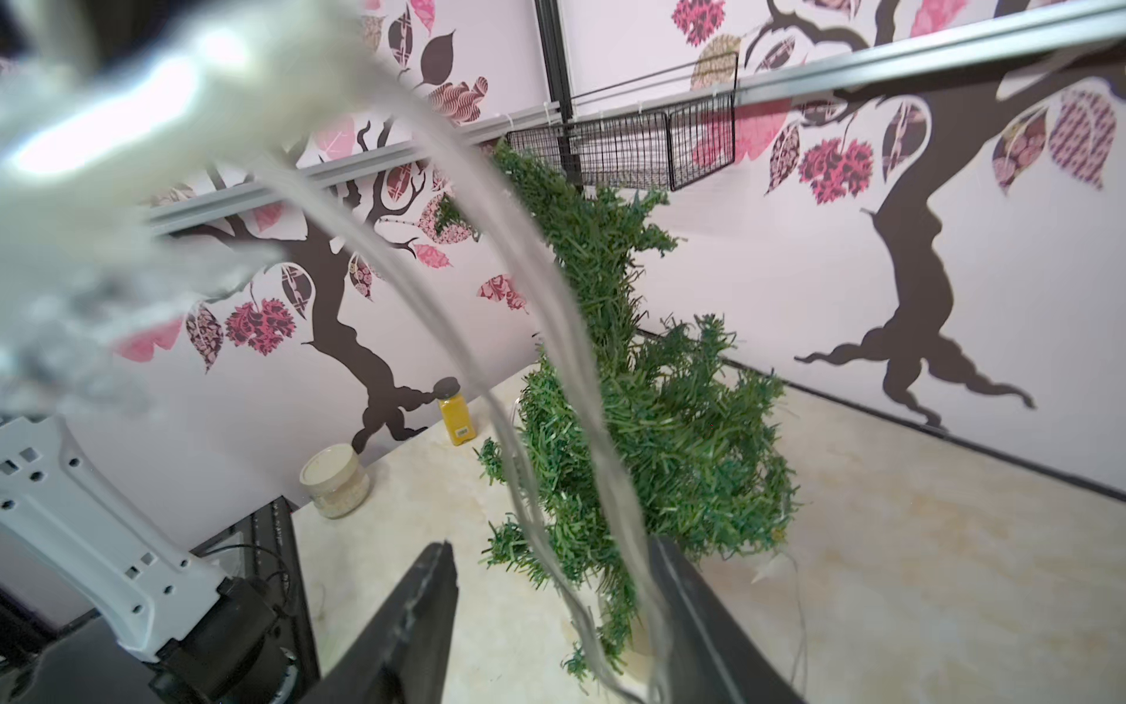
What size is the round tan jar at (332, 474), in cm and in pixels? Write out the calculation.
Physical span ≈ 10.0 cm
Opposite edges: (319, 452), (354, 510)
Span in the image = √((354 - 319)² + (510 - 452)²) = 68 px
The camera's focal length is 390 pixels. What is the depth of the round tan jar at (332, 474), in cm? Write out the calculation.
Distance = focal length · physical span / span in the image = 390 · 10.0 / 68 = 57.4 cm
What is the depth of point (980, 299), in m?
0.477
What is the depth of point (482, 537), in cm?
52.9
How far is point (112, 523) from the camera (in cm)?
28.6
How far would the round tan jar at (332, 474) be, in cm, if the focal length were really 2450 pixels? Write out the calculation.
Distance = focal length · physical span / span in the image = 2450 · 10.0 / 68 = 360.3 cm
